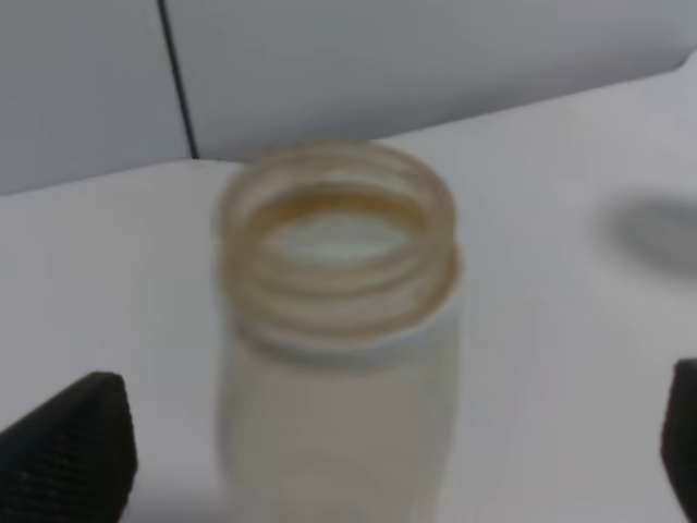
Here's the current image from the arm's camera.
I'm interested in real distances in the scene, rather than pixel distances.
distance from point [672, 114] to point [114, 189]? It comes to 40.3 centimeters.
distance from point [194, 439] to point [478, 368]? It comes to 11.9 centimeters.
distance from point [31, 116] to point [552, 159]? It comes to 31.3 centimeters.
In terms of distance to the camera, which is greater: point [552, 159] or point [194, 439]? Point [552, 159], by depth.
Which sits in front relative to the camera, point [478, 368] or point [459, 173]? I'd say point [478, 368].
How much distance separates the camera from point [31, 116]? I'd say 36.3 centimeters.
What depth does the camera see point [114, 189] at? 37.5 centimeters or so.
